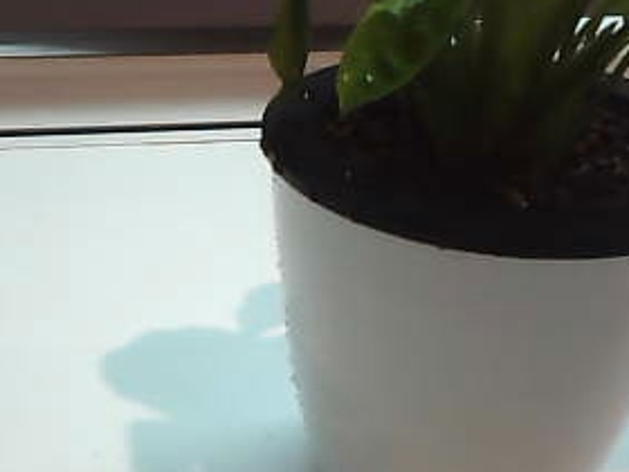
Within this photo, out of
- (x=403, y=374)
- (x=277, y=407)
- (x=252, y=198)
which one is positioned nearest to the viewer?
(x=403, y=374)

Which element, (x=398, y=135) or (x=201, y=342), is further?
(x=201, y=342)

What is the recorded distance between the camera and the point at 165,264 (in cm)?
47.3

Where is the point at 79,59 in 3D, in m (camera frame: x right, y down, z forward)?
(-0.161, -0.121, 0.707)

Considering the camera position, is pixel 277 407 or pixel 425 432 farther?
pixel 277 407

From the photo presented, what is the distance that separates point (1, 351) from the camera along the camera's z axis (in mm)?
403

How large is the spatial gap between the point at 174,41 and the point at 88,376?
0.382m

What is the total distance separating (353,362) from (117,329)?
17.2 centimetres

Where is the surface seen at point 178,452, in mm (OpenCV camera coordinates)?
(-48, 77, 356)

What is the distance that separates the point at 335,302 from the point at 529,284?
5.3 cm

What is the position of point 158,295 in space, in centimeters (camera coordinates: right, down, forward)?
(-6.9, 2.6, 44.8)

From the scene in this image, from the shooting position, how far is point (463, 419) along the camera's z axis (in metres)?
0.275

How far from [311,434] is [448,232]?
0.110 meters

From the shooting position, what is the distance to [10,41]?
2.305 feet

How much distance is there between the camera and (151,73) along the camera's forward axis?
692mm

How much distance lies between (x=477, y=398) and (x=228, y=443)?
0.123 meters

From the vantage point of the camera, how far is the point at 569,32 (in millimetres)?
268

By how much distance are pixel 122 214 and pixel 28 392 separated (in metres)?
0.151

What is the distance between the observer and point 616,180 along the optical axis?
294 millimetres

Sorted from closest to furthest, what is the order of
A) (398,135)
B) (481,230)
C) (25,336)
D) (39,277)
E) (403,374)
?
1. (481,230)
2. (403,374)
3. (398,135)
4. (25,336)
5. (39,277)

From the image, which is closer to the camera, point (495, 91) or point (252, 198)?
point (495, 91)

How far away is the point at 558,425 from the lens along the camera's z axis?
0.921ft

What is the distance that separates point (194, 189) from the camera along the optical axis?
1.779 ft
